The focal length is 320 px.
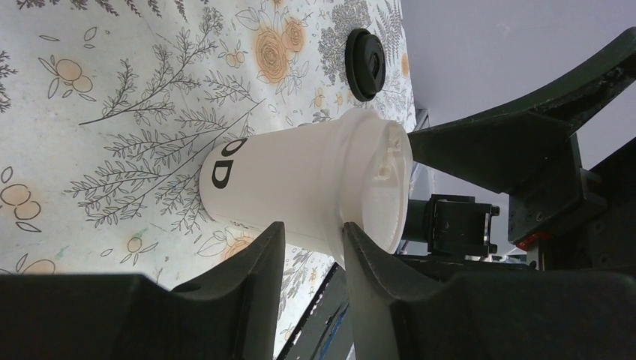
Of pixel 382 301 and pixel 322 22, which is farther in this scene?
pixel 322 22

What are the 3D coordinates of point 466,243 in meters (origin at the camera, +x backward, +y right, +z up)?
(-0.404, 0.184, -0.075)

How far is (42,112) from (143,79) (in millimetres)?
53

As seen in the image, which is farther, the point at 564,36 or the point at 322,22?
the point at 564,36

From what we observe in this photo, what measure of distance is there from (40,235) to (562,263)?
248mm

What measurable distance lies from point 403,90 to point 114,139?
0.491m

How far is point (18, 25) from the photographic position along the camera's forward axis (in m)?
0.136

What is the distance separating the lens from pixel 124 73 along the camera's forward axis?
0.172 meters

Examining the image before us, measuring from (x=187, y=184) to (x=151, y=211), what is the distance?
29 millimetres

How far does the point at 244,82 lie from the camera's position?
24.6cm

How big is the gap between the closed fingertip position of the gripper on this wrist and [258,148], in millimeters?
66

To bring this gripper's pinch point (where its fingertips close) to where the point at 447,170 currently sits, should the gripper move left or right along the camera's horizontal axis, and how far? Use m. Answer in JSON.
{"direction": "right", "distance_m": 0.085}

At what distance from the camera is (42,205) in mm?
144

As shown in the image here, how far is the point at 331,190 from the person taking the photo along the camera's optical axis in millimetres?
148

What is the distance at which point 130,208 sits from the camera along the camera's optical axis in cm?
17.8

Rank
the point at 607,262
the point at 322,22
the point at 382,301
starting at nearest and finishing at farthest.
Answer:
the point at 382,301
the point at 607,262
the point at 322,22

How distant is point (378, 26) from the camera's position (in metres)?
0.461

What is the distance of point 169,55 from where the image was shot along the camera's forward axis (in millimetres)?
194

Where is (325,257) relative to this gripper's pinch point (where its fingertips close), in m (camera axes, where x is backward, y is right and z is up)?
(-0.212, 0.008, -0.064)

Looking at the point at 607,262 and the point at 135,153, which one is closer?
the point at 607,262

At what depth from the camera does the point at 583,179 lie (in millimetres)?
151

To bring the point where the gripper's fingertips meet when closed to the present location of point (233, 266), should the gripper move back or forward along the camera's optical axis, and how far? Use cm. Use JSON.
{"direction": "back", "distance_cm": 5.9}

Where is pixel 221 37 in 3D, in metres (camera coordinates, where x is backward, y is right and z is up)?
(-0.226, -0.069, 0.103)

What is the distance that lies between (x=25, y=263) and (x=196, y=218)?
0.089 meters

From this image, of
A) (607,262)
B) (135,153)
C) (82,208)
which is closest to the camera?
(607,262)

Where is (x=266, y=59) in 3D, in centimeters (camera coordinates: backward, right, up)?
(-26.6, -4.4, 10.2)

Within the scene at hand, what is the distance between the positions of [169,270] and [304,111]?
187 millimetres
